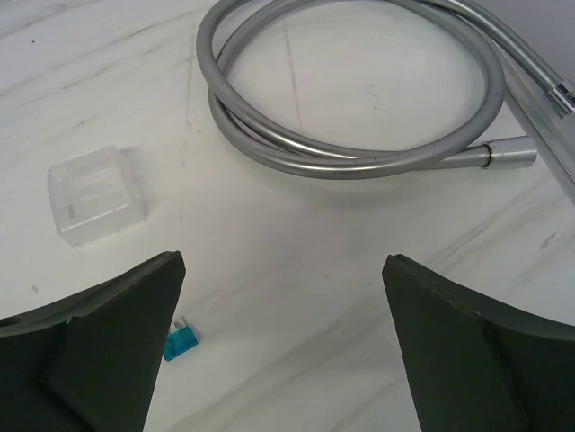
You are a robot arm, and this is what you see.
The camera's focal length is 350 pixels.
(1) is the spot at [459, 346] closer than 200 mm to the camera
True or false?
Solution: true
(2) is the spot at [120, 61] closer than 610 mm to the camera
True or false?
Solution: true
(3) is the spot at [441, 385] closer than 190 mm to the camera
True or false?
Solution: true
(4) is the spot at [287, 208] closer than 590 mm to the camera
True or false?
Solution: true
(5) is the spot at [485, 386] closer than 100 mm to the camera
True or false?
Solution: true
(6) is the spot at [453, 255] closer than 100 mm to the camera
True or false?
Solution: false
